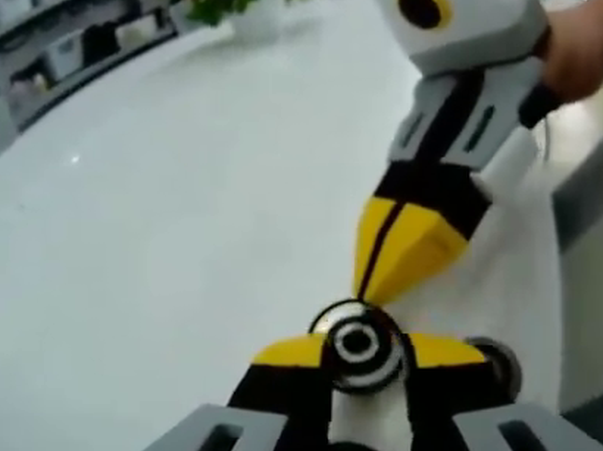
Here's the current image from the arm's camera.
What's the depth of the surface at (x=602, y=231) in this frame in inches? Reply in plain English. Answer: The distance from the camera to the surface at (x=602, y=231) is 6.0 inches.
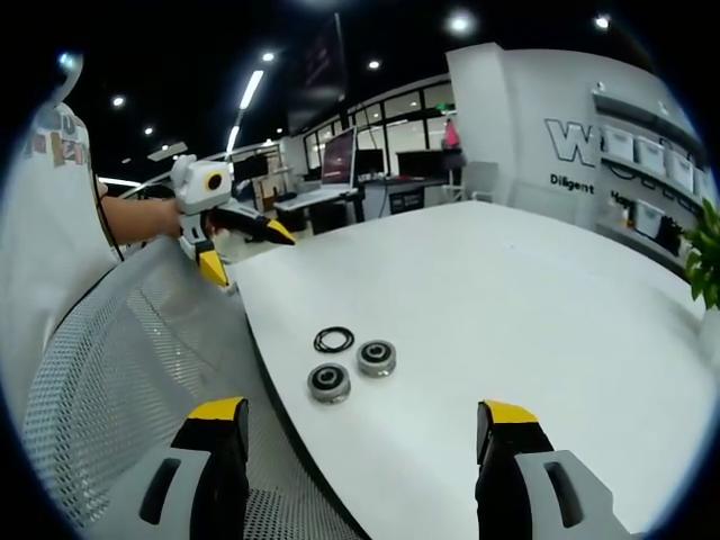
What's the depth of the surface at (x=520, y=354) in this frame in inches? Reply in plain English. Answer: The distance from the camera to the surface at (x=520, y=354) is 9.1 inches.
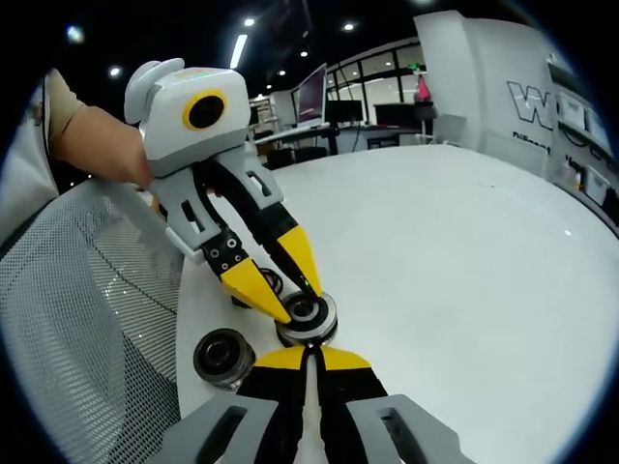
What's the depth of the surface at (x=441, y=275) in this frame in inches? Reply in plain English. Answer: The distance from the camera to the surface at (x=441, y=275) is 6.2 inches.
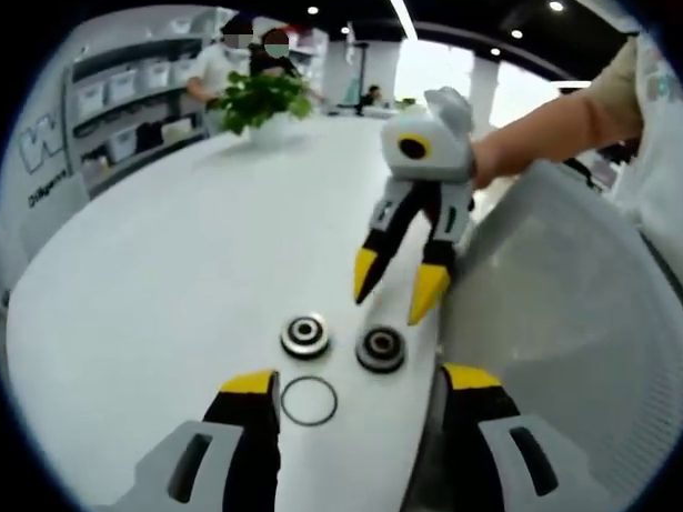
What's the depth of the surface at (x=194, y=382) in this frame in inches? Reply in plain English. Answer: The distance from the camera to the surface at (x=194, y=382) is 6.3 inches.
